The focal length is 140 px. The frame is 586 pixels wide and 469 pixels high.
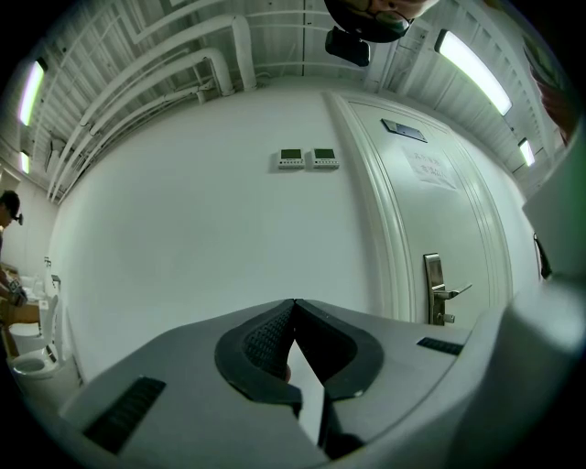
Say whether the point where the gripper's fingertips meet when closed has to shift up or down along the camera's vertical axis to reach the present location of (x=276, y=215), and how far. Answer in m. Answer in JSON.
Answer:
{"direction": "up", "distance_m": 0.102}

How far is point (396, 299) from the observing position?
274mm

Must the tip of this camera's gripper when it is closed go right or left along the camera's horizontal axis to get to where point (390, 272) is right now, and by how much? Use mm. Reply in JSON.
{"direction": "right", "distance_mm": 232}

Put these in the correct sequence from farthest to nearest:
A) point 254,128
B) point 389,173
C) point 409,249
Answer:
point 254,128
point 389,173
point 409,249

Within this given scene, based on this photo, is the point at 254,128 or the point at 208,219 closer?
the point at 208,219

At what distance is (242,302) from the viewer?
301 millimetres

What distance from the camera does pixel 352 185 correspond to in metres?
0.403

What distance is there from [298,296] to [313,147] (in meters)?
0.496

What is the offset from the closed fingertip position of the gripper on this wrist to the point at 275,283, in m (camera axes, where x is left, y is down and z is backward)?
(0.049, 0.066, -0.206)

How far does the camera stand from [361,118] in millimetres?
548

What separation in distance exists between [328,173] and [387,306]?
16.45 inches

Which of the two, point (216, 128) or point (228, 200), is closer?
point (228, 200)

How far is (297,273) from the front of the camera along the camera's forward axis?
32.3 centimetres

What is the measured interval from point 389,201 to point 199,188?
629mm

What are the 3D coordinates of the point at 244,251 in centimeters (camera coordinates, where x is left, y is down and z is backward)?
(12.2, 4.6, -34.1)

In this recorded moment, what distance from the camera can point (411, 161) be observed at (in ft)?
1.498

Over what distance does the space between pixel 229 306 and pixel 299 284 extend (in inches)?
7.17

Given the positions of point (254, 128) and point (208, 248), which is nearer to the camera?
point (208, 248)

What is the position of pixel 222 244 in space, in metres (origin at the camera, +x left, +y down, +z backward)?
(0.187, 0.029, -0.348)

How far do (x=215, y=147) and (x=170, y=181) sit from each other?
0.230m

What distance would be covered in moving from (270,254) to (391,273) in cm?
30.5

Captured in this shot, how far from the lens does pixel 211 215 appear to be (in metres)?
0.376

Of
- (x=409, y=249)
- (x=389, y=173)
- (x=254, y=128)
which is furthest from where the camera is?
(x=254, y=128)

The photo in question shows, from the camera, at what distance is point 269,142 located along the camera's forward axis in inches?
18.52

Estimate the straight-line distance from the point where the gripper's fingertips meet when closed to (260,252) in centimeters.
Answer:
24.7

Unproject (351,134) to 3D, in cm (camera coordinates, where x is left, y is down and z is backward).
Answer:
(-23.5, -39.8, -45.9)

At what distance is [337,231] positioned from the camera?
0.356m
